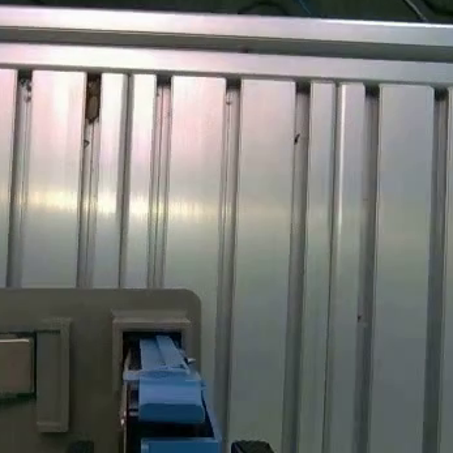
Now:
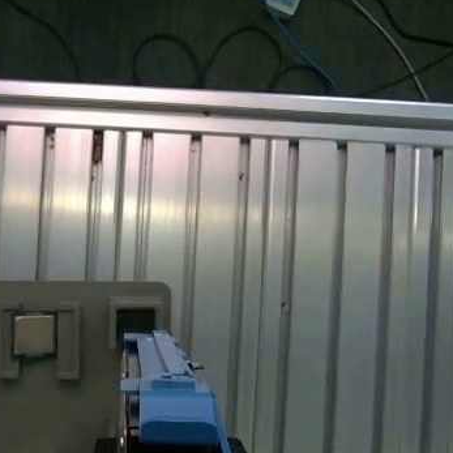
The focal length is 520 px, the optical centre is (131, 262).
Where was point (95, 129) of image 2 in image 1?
[90, 73]
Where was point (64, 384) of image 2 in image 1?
[47, 439]
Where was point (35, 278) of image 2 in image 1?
[5, 286]
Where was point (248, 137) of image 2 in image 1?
[307, 82]
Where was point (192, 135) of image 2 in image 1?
[227, 79]
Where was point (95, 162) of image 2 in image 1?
[90, 121]
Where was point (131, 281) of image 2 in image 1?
[143, 289]
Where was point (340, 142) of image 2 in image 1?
[437, 88]
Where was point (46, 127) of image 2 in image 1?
[19, 70]
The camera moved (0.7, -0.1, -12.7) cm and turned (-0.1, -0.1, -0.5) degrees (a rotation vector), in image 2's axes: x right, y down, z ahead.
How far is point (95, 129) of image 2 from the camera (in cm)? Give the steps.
Match in image 1: (90, 73)
Lens distortion: small
Without the rotation = (90, 73) rotated by (0.1, 0.1, 0.5) degrees = (93, 72)
Parallax in y = 72 − 129 = -57 px
Pixels from centre = 72 − 262 = -190 px
Depth = (focal length × move down − pixels from centre × move ahead) ÷ parallax = (520 × (-0.1) − (-190) × (-12.7)) ÷ (-57) = (-52 − 2413) ÷ (-57) = -2465 ÷ (-57) = 43.2 cm
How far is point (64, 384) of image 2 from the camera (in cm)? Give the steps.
Match in image 1: (47, 439)
Lens distortion: small
Without the rotation = (47, 439) rotated by (0.1, 0.1, 0.5) degrees = (46, 437)
Parallax in y = 437 − 384 = 53 px
Pixels from centre = 437 − 262 = 175 px
Depth = (focal length × move down − pixels from centre × move ahead) ÷ parallax = (520 × (-0.1) − 175 × (-12.7)) ÷ 53 = (-52 − (-2222.5)) ÷ 53 = 2170.5 ÷ 53 = 41.0 cm
